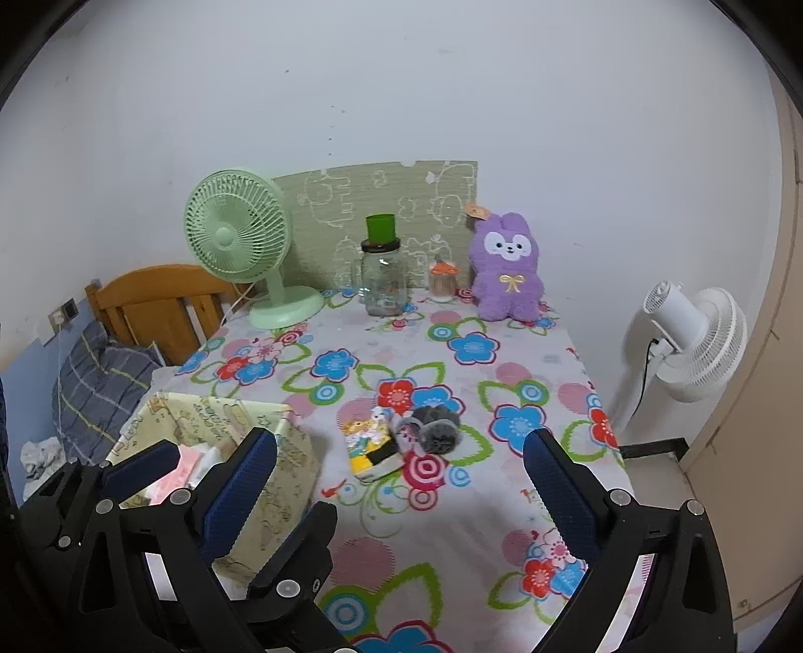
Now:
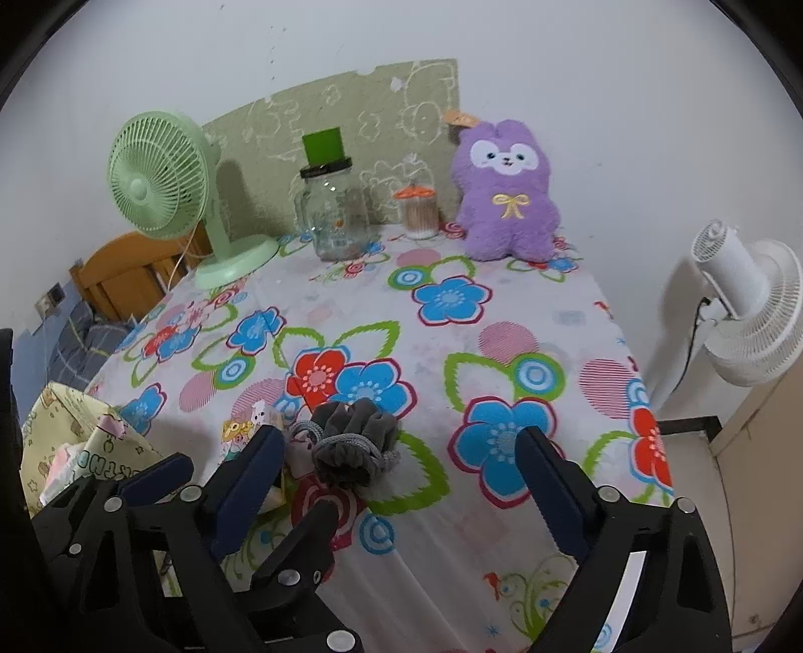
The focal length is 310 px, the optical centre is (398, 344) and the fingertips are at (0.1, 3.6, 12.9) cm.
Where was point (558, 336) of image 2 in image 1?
[543, 370]
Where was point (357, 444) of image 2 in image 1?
[449, 424]
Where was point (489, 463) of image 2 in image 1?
[512, 437]
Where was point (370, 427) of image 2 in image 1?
[451, 417]
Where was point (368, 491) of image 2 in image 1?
[448, 455]
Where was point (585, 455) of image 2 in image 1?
[563, 432]
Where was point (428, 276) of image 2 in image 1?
[455, 332]
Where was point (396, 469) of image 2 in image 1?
[462, 443]
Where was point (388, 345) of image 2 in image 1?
[440, 377]
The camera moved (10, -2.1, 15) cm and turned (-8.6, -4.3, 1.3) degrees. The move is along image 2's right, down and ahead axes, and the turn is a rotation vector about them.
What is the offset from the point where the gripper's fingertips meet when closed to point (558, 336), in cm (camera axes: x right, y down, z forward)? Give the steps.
Same point in image 1: (543, 370)
Lens distortion: too large to triangulate
Depth ≈ 25.7 cm
Right of the camera ≈ 14.6 cm
Down from the camera ≈ -0.7 cm
Offset = (right, down, depth) − fingertips = (14.6, -0.7, 25.7) − (0.1, 3.6, 12.9) = (14.5, -4.3, 12.8) cm
If I closed now, would that point be between the fingertips? no
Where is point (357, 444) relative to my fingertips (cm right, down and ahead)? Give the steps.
Same point in image 1: (449, 424)
Lens distortion: small
Corrected for the turn = (449, 424) rotated by (8.6, 4.3, -1.3) degrees = (473, 375)
Disparity in x = 473 − 357 = 116 px
Pixels from centre = 473 − 398 = 75 px
Depth = (focal length × move right − pixels from centre × move ahead) / disparity = (310 × 10 − 75 × 15) / 116 = (3100 − 1125) / 116 = 1975 / 116 = 17.0 cm
Right of the camera ≈ -2.4 cm
Down from the camera ≈ 5.8 cm
Offset = (right, down, depth) − fingertips = (-2.4, 5.8, 17.0) − (0.1, 3.6, 12.9) = (-2.5, 2.2, 4.1) cm
If I closed now, would that point be between the fingertips? no
